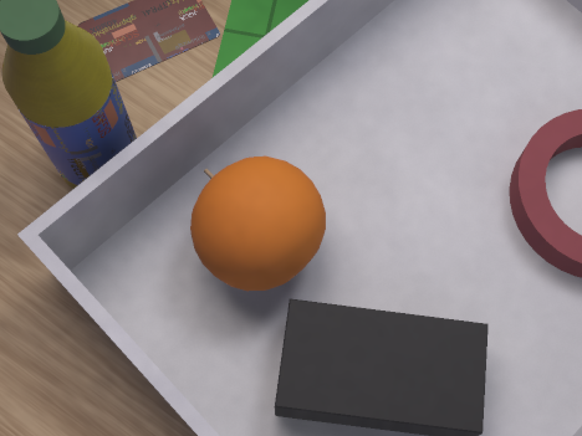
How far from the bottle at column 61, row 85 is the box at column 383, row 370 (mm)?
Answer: Looks like 231 mm.
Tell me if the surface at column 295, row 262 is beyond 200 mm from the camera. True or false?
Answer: true
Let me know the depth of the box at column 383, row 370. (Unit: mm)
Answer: Its depth is about 480 mm.
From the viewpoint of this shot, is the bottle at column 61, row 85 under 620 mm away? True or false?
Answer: true
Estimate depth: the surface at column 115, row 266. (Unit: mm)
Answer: The depth is 544 mm.
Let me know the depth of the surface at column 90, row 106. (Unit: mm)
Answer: Around 461 mm.
